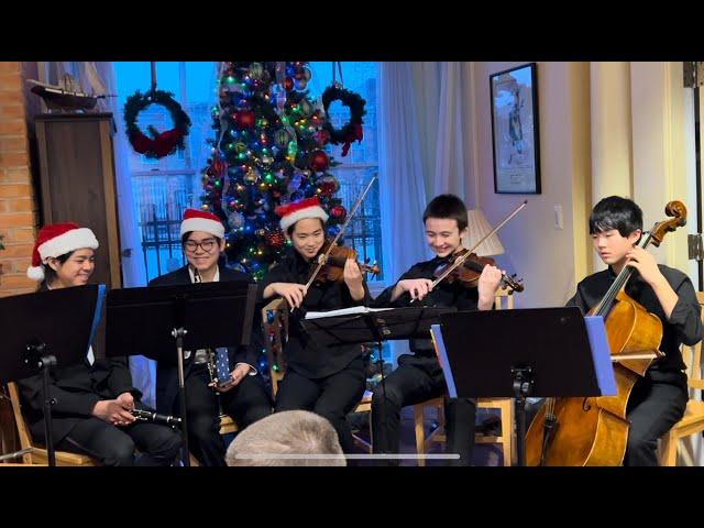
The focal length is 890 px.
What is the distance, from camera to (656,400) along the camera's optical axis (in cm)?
256

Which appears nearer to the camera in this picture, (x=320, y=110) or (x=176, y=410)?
(x=176, y=410)

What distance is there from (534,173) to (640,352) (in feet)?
5.49

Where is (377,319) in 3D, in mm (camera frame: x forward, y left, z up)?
(2574, -74, -160)

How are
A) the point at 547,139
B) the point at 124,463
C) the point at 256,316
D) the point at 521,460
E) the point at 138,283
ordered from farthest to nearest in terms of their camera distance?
1. the point at 138,283
2. the point at 547,139
3. the point at 256,316
4. the point at 124,463
5. the point at 521,460

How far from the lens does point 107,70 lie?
4574 mm

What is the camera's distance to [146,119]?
4633 mm

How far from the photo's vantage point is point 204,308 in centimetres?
264

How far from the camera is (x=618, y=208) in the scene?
2652 millimetres

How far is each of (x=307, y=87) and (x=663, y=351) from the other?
8.82 ft

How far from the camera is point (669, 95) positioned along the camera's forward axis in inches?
118

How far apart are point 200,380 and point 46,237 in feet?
2.29

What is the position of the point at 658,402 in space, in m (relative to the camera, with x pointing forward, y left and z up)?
(2.55, -0.87, -0.39)

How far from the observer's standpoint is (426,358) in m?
3.07

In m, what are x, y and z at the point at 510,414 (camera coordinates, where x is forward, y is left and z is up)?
(2.96, -0.53, -0.50)

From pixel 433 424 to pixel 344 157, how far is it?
1.73 m

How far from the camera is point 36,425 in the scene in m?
2.76

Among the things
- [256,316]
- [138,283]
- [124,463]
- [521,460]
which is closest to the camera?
[521,460]

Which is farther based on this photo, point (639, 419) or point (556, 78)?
point (556, 78)

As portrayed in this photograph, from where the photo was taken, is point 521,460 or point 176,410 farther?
point 176,410

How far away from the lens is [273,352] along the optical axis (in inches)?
129

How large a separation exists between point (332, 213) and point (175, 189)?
1012mm

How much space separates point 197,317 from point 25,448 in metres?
0.69
